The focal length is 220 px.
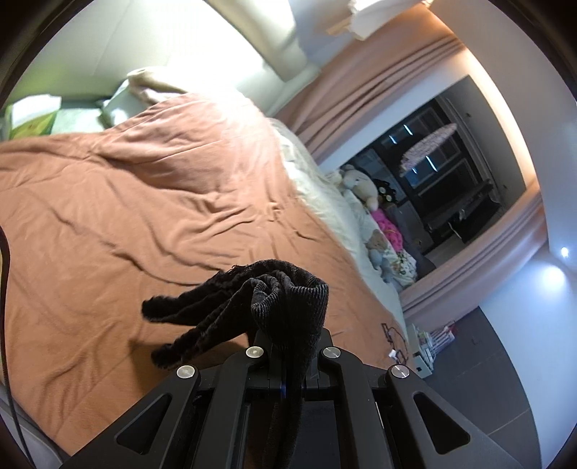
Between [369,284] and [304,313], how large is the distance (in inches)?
47.01

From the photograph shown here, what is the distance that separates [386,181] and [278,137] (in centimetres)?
163.2

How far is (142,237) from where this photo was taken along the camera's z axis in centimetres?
31.5

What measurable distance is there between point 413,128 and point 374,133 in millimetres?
1083

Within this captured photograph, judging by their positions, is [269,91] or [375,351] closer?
[375,351]

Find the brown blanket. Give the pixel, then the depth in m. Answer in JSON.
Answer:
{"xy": [144, 202], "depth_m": 0.349}

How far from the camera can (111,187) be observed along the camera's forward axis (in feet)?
0.984

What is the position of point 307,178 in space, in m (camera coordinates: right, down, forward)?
(0.096, -0.370, 1.131)

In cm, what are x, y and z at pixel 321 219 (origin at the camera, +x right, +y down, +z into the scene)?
(15.0, -13.4, 101.3)

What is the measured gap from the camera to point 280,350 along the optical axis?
0.085m

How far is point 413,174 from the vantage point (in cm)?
215.2

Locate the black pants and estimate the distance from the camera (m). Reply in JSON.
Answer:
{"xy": [289, 299], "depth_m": 0.083}

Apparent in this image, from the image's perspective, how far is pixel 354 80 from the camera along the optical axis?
1.185 meters

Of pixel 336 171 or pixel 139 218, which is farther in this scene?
pixel 336 171

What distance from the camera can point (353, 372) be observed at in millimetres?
67

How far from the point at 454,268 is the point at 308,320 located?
1.950 meters

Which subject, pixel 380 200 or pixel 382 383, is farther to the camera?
pixel 380 200

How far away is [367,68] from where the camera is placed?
110.9cm

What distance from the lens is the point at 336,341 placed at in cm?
58.7
